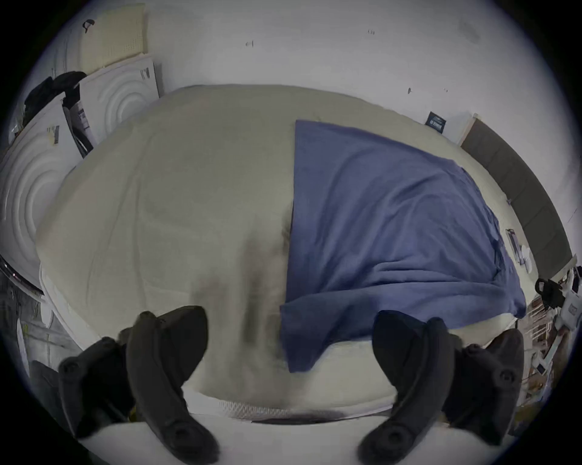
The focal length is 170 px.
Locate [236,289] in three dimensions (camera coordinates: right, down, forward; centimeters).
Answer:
(-5.0, 5.2, 14.7)

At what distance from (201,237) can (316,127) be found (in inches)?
13.01

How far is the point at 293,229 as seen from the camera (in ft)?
0.60

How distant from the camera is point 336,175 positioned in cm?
24.6

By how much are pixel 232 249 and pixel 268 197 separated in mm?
79

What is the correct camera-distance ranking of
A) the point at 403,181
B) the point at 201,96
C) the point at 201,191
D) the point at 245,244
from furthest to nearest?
the point at 201,96, the point at 403,181, the point at 201,191, the point at 245,244

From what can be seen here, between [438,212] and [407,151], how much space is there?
0.22 metres

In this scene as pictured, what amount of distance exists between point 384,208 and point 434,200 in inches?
5.97

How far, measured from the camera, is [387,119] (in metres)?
0.55

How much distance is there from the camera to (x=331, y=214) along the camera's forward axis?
201 millimetres

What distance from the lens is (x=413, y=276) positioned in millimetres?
163

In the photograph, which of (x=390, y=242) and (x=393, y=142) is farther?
(x=393, y=142)

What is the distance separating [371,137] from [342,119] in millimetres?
115

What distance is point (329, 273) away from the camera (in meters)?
0.16

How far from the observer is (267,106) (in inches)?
16.06

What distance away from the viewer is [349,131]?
351 mm

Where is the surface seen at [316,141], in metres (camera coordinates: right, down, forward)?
(0.049, -0.177, 0.299)

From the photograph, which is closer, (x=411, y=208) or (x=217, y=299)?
(x=217, y=299)

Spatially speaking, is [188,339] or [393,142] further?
[393,142]

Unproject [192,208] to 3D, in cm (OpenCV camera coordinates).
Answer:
(-12.1, -3.1, 18.8)

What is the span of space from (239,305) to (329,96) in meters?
0.89

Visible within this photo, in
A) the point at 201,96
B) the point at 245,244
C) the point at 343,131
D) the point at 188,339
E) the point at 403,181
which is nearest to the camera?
the point at 188,339

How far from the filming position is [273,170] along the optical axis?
0.24 metres
